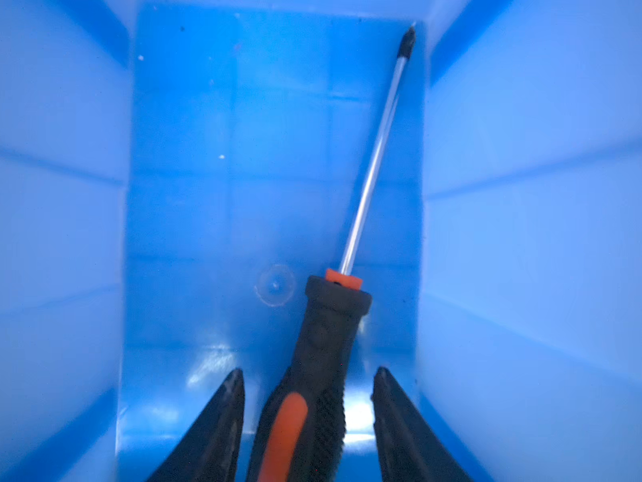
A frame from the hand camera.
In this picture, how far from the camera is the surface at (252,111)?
112 millimetres
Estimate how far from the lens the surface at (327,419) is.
93 millimetres
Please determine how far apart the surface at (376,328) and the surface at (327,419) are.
42 millimetres
